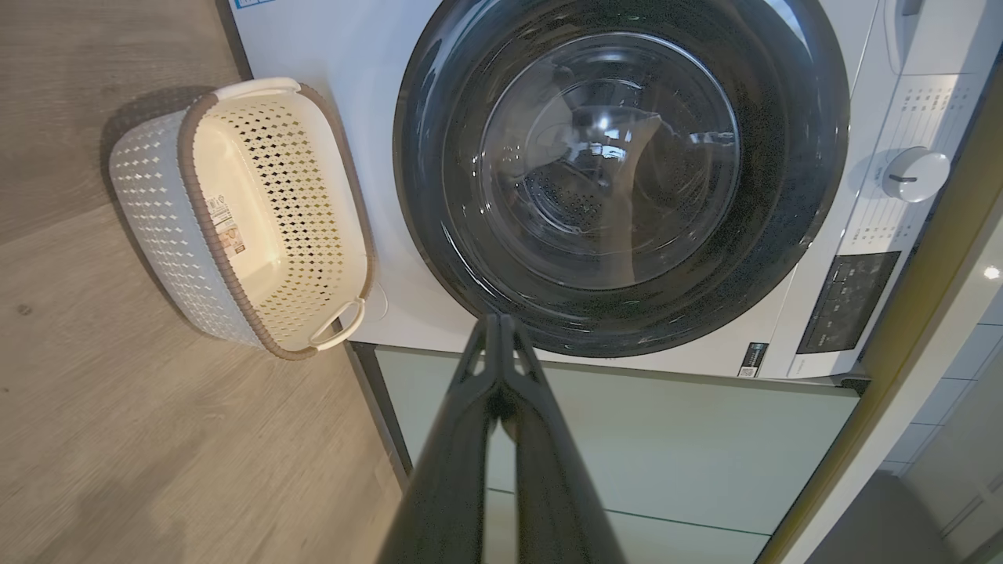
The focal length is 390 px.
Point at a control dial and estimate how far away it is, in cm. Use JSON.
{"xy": [912, 173], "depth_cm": 39.5}
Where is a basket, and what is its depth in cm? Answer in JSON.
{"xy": [235, 211], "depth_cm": 51.0}
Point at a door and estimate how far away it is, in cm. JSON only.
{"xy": [619, 171], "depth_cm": 46.1}
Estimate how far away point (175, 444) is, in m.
0.439
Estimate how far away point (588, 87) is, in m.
0.422
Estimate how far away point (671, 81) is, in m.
0.396
